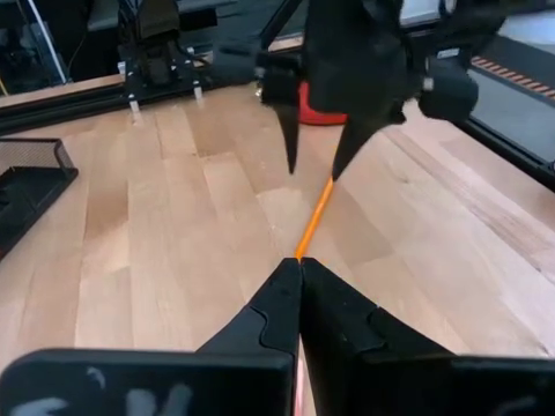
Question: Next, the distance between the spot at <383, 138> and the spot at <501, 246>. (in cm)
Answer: 20.2 cm

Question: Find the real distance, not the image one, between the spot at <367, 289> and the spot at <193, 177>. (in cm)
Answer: 24.4 cm

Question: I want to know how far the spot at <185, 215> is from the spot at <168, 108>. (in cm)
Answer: 27.8 cm

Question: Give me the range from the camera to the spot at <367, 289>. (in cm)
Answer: 31.0 cm

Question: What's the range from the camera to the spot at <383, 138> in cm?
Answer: 48.5 cm

